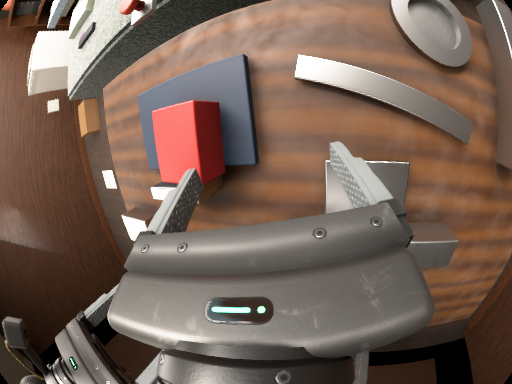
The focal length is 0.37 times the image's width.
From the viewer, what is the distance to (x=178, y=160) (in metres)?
0.173

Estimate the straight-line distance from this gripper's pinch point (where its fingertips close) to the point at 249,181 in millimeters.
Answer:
72

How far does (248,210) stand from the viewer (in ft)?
0.777

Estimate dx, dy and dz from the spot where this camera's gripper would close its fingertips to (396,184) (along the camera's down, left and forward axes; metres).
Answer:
(0.014, -0.135, 0.001)

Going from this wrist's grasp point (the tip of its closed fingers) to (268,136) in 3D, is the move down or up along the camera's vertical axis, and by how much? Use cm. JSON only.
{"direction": "up", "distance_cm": 3.7}

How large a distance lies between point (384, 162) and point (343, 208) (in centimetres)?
6.4

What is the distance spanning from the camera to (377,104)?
140 mm

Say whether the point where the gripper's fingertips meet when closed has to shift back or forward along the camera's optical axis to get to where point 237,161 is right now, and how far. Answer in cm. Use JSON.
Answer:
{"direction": "forward", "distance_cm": 5.0}

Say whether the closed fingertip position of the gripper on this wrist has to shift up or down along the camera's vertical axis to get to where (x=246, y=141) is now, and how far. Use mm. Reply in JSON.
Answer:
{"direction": "up", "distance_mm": 30}

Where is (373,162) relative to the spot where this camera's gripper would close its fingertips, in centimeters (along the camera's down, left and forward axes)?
(-0.6, -10.7, 0.4)

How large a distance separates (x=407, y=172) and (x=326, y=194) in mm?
90

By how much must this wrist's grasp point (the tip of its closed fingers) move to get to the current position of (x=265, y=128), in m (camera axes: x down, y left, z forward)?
(-0.045, -0.005, 0.040)

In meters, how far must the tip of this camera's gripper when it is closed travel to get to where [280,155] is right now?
0.052

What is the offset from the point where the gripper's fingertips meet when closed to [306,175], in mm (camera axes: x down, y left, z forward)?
(4, -48, 42)

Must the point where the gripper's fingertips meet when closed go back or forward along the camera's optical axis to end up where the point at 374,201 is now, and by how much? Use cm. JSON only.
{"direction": "back", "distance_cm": 7.3}

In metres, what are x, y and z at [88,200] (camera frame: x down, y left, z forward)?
(0.121, 2.378, 1.938)

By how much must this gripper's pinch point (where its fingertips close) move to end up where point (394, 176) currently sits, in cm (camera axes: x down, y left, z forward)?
(0.7, -13.1, -0.1)

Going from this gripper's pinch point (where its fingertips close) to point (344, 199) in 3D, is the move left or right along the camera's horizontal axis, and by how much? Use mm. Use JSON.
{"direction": "right", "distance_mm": 85}

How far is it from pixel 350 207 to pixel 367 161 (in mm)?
51

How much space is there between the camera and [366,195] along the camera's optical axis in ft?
0.273
